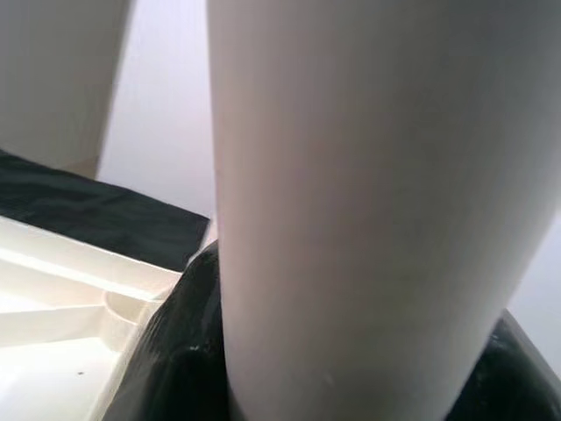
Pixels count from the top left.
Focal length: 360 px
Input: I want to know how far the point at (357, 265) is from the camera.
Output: 53mm.
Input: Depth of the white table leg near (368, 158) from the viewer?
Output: 48mm.
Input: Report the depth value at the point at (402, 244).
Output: 52mm.
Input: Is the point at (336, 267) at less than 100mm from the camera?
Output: Yes.
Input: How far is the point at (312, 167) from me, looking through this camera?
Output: 49mm.
